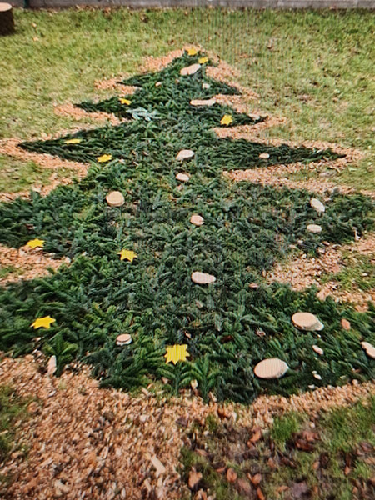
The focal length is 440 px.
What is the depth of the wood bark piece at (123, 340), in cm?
213.1
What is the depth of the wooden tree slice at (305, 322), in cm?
226.2
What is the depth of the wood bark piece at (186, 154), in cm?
351.4
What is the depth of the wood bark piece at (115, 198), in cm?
303.5
